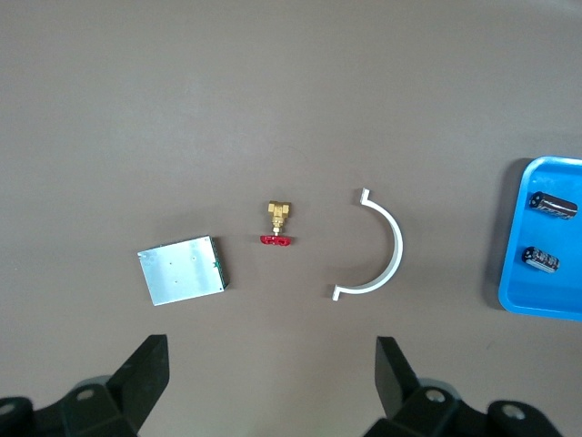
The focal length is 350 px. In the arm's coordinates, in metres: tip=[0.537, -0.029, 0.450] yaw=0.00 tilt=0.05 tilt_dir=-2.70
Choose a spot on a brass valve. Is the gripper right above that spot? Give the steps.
Brass valve: pixel (275, 222)
Where the gripper would land: (299, 229)
Error right in the picture ≈ -0.039 m
Error up in the picture ≈ 0.015 m
Picture right, in the arm's axes = (cos(yaw), sin(yaw)) = (cos(0.00), sin(0.00)) = (1.000, 0.000)
Picture up, in the arm's axes = (-sin(yaw), cos(yaw)) = (0.000, 1.000)
Move = error right * picture right + error up * picture up = -0.039 * (1.000, 0.000) + 0.015 * (0.000, 1.000) = (-0.039, 0.015) m
Target = tip + move = (0.537, -0.029) + (-0.039, 0.015) = (0.498, -0.014) m
Length of the move = sqrt((-0.039)^2 + 0.015^2) = 0.042 m
Lined up (within 0.02 m)? 0.042 >= 0.02, so no
